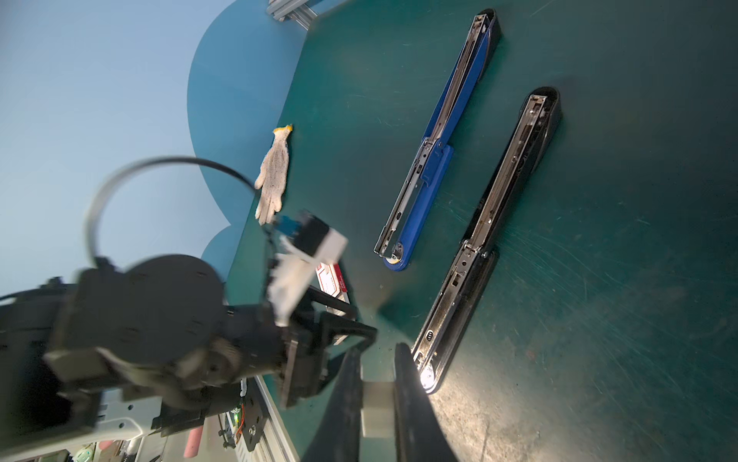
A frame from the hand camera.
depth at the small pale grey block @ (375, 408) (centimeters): 8
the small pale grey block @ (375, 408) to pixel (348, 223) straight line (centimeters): 33
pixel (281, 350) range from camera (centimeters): 21
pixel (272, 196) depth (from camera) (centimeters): 59
